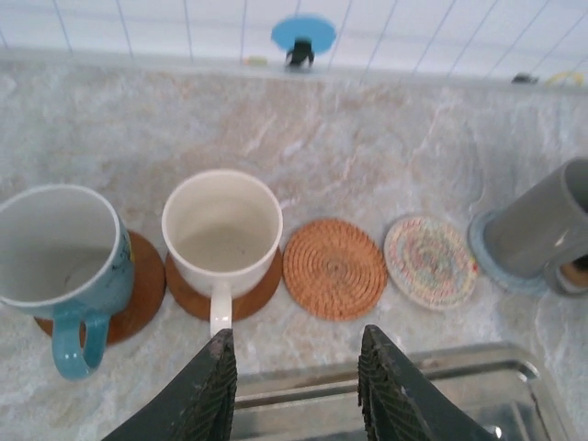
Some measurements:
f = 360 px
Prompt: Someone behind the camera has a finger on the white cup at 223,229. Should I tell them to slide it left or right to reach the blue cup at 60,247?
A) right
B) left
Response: B) left

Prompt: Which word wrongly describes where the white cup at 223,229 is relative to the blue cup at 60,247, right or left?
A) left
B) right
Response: A) left

